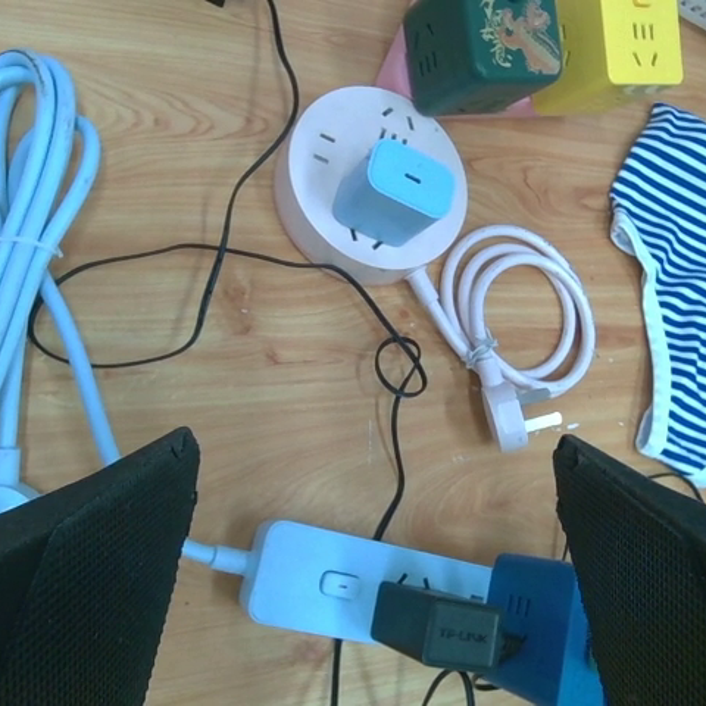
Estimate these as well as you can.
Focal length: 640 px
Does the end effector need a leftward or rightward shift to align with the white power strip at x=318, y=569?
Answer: That's left.
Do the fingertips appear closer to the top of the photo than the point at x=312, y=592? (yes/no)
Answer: Yes.
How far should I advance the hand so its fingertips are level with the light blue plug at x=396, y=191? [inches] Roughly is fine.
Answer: About 6 inches, forward only.
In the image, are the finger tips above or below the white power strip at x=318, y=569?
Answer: In the image, the finger tips are above the white power strip at x=318, y=569.
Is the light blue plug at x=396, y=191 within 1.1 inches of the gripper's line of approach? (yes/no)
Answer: no
